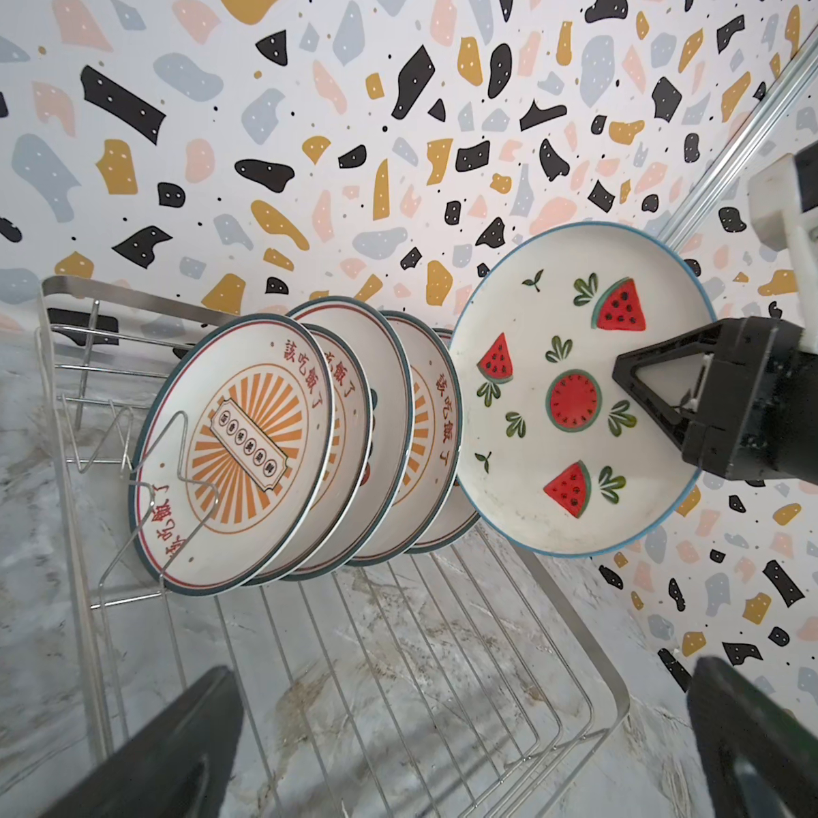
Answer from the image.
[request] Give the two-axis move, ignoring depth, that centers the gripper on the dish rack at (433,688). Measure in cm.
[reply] Slide 2.6cm left and 26.7cm down.
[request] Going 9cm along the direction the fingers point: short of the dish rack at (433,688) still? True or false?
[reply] true
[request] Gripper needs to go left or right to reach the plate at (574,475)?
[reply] right
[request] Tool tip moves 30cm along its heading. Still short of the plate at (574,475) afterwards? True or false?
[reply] false
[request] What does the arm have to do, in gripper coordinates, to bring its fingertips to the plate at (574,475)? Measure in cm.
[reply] It's 7.4cm right, 7.9cm down and 19.8cm forward in the gripper's frame.
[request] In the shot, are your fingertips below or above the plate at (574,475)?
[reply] The fingertips appear below the plate at (574,475) in the shot.
